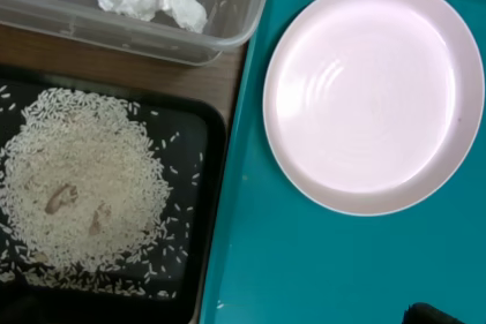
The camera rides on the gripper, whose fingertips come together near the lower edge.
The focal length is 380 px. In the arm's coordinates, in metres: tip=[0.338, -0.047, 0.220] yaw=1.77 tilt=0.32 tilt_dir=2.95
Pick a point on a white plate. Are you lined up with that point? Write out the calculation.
White plate: at (376, 88)
Where the gripper would land: (190, 182)
Error right in the picture ≈ 0.155 m
Error up in the picture ≈ 0.080 m
Picture right, in the arm's axes = (cos(yaw), sin(yaw)) = (cos(1.77), sin(1.77)) = (-0.198, 0.980)
Picture up, in the arm's axes = (-sin(yaw), cos(yaw)) = (-0.980, -0.198)
Move = error right × picture right + error up × picture up = 0.155 × (-0.198, 0.980) + 0.080 × (-0.980, -0.198) = (-0.109, 0.136) m
Target = tip + move = (0.338, -0.047) + (-0.109, 0.136) = (0.229, 0.089) m
Distance to move = √((-0.109)² + 0.136²) = 0.174 m
Lined up (within 0.02 m)? 0.174 ≥ 0.02, so no
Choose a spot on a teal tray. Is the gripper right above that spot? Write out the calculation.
Teal tray: at (320, 272)
Where the gripper would land: (190, 182)
Error right in the picture ≈ 0.118 m
Error up in the picture ≈ -0.085 m
Picture right, in the arm's axes = (cos(yaw), sin(yaw)) = (cos(1.77), sin(1.77)) = (-0.198, 0.980)
Picture up, in the arm's axes = (-sin(yaw), cos(yaw)) = (-0.980, -0.198)
Move = error right × picture right + error up × picture up = 0.118 × (-0.198, 0.980) + (-0.085) × (-0.980, -0.198) = (0.060, 0.132) m
Target = tip + move = (0.338, -0.047) + (0.060, 0.132) = (0.398, 0.085) m
Distance to move = √(0.060² + 0.132²) = 0.145 m
Lined up (within 0.02 m)? 0.145 ≥ 0.02, so no
